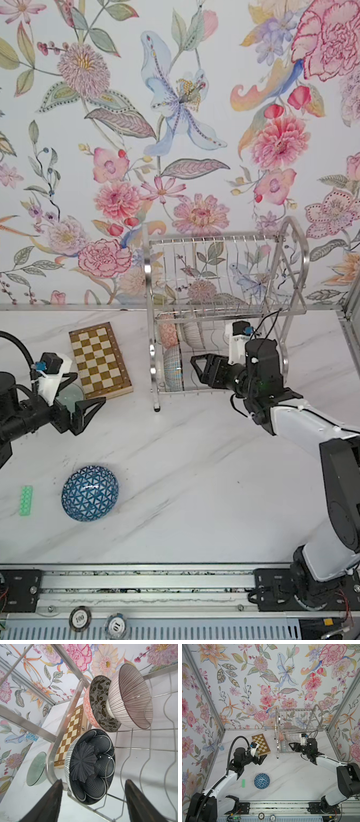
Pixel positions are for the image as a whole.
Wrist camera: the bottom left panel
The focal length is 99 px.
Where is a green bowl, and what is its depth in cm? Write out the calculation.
Position in the image: (36, 769)
Edges: (36, 756), (36, 785)
Size in the image = 785 - 756 = 29 px
Real size ≈ 11.4 cm
Depth = focal length · real size / size in the image = 99 · 11.4 / 29 = 38.9 cm
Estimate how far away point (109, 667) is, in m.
0.400
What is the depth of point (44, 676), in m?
0.581
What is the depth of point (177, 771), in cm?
17.9
